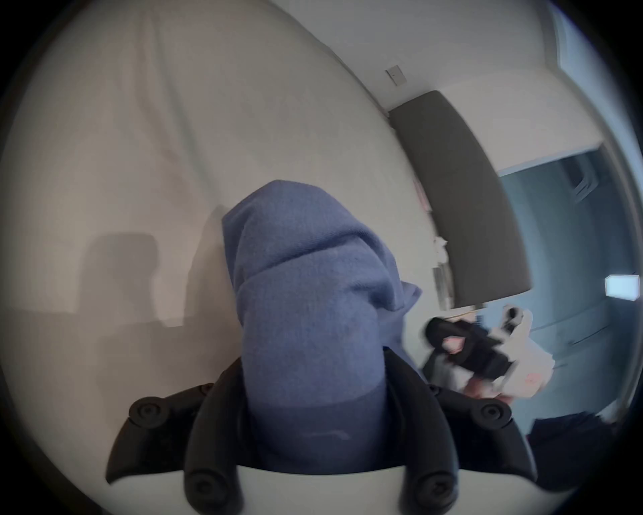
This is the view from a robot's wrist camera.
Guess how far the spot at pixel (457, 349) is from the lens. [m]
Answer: Somewhere near 0.193 metres.
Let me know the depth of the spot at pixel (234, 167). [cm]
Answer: The depth is 12.7 centimetres.
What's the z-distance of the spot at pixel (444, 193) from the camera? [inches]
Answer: Maybe 36.2 inches.
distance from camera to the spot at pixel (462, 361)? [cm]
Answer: Roughly 18.1 centimetres.
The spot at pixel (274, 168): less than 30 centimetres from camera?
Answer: Yes.
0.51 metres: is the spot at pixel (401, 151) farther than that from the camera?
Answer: Yes.
